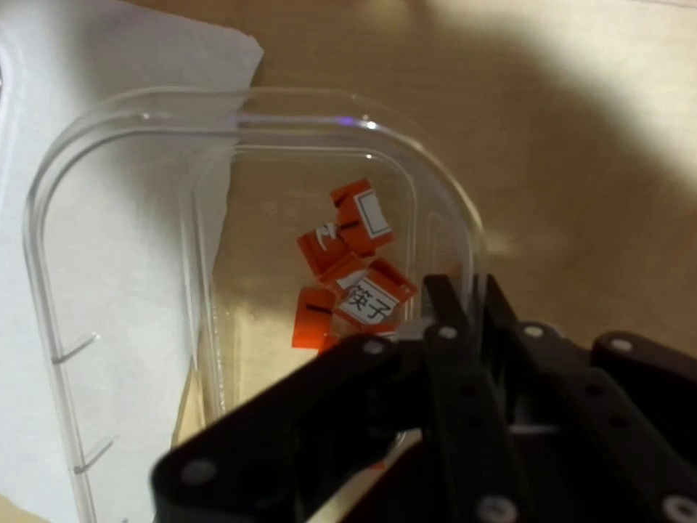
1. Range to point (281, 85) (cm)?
approximately 26.4 centimeters
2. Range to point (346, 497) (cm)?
approximately 26.6 centimeters
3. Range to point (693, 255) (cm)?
approximately 21.9 centimeters
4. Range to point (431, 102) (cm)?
approximately 24.4 centimeters
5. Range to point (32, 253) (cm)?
approximately 31.0 centimeters
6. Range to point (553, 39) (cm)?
approximately 22.8 centimeters
